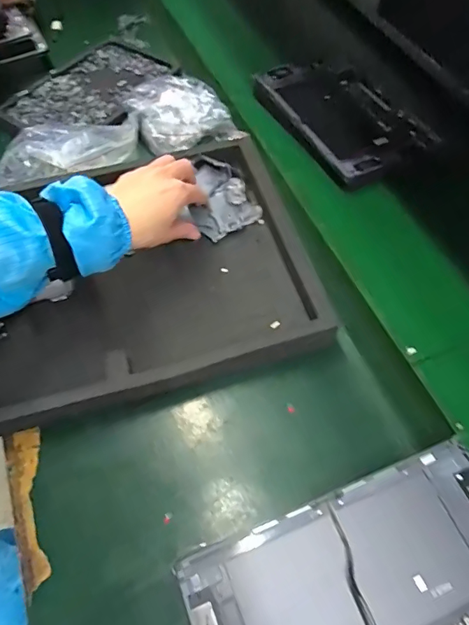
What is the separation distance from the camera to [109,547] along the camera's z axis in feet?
1.15

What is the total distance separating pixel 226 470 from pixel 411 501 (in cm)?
15.5

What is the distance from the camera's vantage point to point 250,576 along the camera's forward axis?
32.1 centimetres

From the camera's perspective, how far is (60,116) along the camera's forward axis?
605 millimetres

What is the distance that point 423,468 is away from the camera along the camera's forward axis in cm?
35.9

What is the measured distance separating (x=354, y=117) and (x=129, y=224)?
43.0 cm

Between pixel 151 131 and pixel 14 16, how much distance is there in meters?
0.41

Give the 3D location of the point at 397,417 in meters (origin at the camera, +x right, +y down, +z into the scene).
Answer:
(0.153, 0.098, 0.404)

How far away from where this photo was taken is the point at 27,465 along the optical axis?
1.265ft

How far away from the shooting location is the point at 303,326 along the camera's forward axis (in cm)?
41.2

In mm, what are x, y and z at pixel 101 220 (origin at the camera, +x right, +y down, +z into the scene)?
(-109, -75, 352)

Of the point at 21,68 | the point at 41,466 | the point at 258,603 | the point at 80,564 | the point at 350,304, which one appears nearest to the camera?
the point at 258,603

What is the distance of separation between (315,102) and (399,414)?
49.1cm

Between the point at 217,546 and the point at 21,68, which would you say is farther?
the point at 21,68

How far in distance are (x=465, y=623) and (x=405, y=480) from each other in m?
0.10

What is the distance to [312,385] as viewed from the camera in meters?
0.42

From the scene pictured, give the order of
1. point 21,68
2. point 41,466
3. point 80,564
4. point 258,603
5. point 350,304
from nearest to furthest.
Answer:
point 258,603
point 80,564
point 41,466
point 350,304
point 21,68

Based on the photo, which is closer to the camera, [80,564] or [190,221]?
[80,564]

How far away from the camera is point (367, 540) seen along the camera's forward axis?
0.33 meters

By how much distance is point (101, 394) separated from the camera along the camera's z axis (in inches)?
14.80

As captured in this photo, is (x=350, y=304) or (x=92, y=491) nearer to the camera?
(x=92, y=491)

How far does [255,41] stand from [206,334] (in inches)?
35.05

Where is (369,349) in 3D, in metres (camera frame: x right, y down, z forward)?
(0.136, 0.037, 0.435)
